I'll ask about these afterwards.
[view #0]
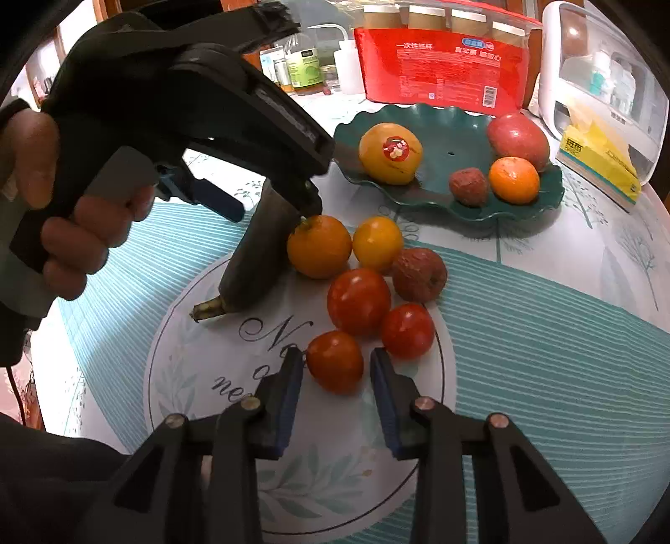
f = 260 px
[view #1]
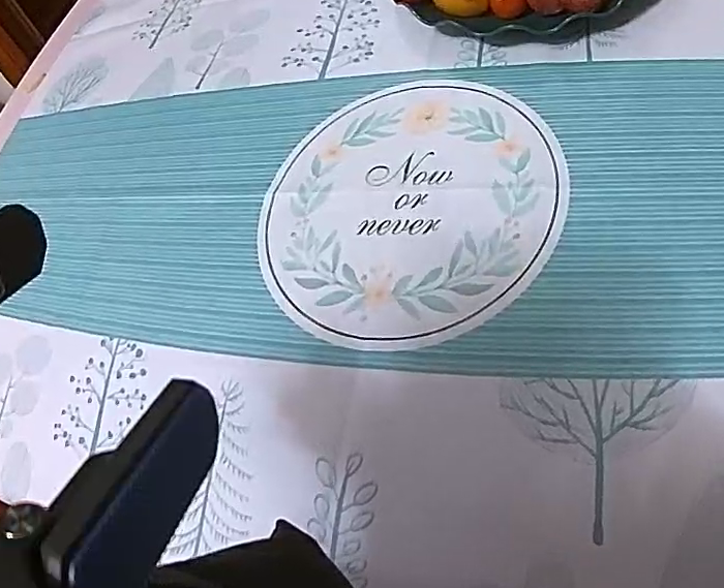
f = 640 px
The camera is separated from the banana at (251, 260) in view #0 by 5.7 inches.
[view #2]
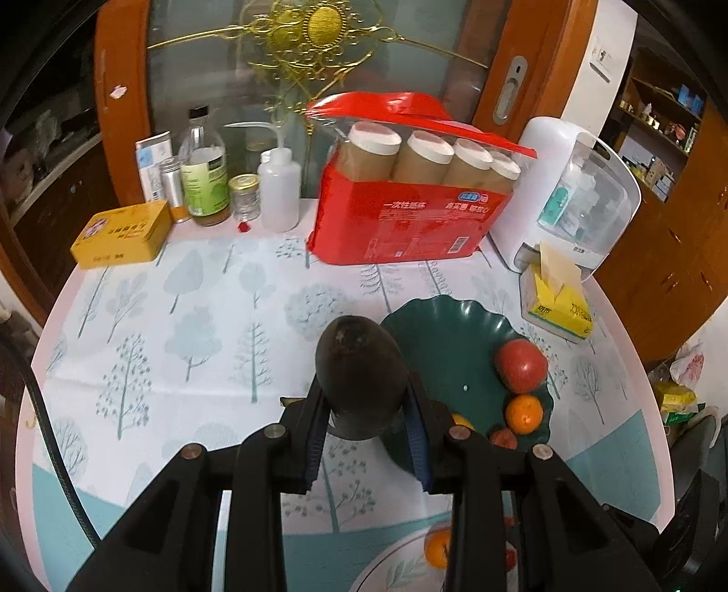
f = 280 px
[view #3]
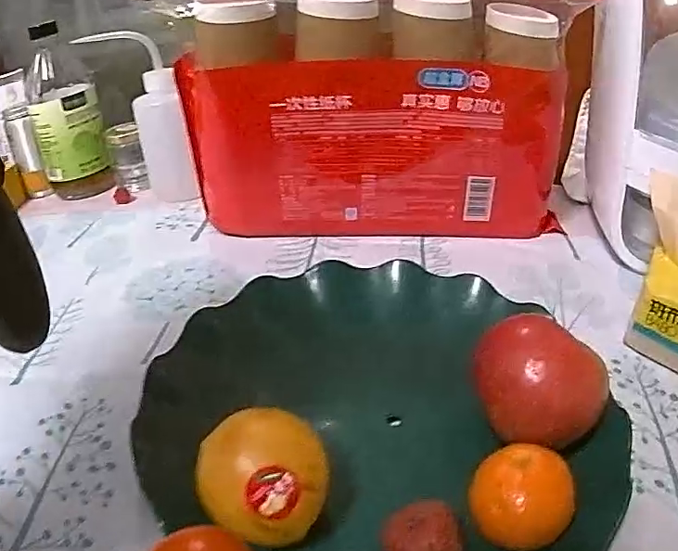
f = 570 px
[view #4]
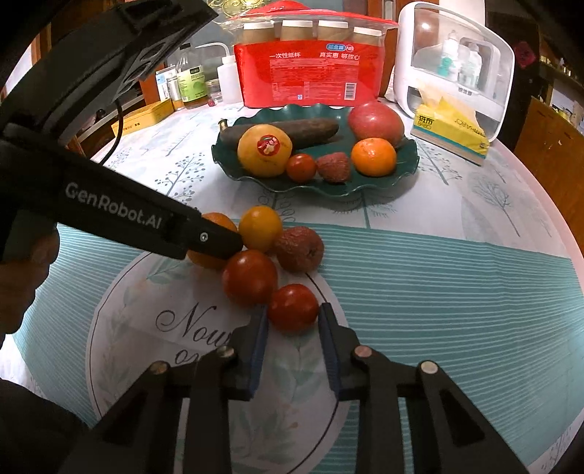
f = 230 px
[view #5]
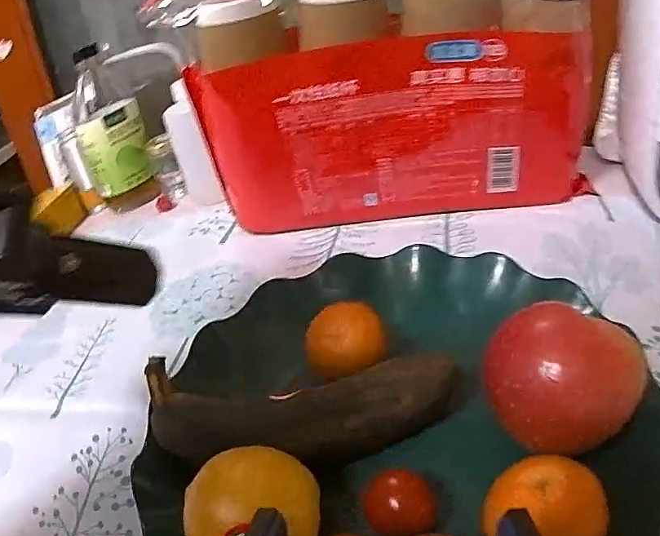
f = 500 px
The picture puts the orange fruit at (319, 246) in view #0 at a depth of 5.6 inches.
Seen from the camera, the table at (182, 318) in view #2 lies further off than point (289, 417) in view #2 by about 8.1 inches.
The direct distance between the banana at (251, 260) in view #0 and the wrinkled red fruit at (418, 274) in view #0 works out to 3.7 inches.
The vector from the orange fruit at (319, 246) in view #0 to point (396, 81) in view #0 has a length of 14.6 inches.
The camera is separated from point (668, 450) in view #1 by 10.8 inches.
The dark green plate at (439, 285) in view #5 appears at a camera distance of 11.2 inches.
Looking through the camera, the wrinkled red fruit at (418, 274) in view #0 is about 5.0 inches away.
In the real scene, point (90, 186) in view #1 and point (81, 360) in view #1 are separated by 6.8 inches, point to point.
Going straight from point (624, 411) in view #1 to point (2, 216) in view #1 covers 10.9 inches.
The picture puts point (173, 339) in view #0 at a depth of 6.2 inches.
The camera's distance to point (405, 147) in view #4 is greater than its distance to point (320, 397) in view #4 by 4.8 inches.
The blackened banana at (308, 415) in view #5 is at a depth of 7.6 inches.
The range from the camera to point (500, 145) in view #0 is 6.7 inches.
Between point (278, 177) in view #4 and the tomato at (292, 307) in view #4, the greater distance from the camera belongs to point (278, 177) in view #4.
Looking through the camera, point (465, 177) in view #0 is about 6.3 inches away.
